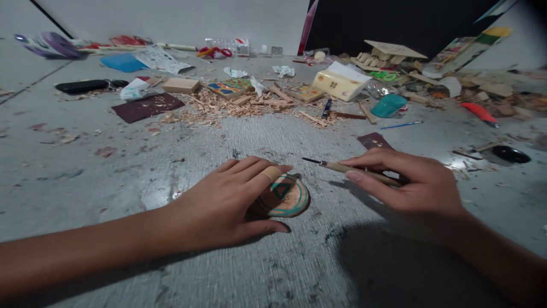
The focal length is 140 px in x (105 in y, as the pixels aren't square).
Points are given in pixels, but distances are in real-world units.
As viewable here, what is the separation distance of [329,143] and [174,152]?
0.299 m

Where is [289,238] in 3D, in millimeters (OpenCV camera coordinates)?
(12, 147, 178)

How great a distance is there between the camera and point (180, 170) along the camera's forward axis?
8.73 inches

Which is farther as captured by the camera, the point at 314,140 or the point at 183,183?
the point at 314,140

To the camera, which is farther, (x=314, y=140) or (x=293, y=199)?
(x=314, y=140)

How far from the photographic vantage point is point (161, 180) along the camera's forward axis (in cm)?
20.9

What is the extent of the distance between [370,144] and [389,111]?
169 mm

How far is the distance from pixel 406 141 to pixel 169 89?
60.8 centimetres

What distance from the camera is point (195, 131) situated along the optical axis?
277 millimetres

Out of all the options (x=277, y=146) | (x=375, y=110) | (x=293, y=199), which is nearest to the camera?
(x=293, y=199)

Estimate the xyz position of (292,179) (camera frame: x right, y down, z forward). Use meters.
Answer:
(0.019, 0.057, 0.214)

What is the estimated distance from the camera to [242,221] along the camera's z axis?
0.147 meters

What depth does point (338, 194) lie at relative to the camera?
225 mm

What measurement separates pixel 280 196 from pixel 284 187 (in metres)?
0.017

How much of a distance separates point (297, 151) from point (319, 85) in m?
0.324

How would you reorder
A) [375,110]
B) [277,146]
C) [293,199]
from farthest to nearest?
[375,110]
[277,146]
[293,199]

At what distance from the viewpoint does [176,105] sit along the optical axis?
31.9 centimetres

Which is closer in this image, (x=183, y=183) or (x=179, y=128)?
(x=183, y=183)

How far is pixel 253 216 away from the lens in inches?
7.57

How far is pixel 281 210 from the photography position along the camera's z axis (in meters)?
0.183

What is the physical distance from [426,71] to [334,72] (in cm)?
72.7

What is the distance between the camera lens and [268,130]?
303 mm

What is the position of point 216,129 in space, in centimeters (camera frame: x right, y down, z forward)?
(-13.3, -6.3, 28.8)
